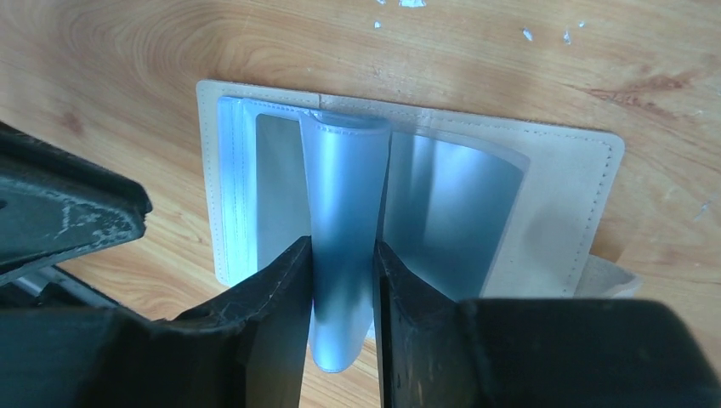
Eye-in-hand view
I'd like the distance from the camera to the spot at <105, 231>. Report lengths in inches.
4.7 in, roughly.

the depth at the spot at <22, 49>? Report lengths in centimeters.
20.0 cm from the camera.

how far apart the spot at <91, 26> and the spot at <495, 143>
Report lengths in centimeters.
roughly 19.5 cm

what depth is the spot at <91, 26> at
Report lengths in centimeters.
About 17.6 cm.

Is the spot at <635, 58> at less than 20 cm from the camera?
yep

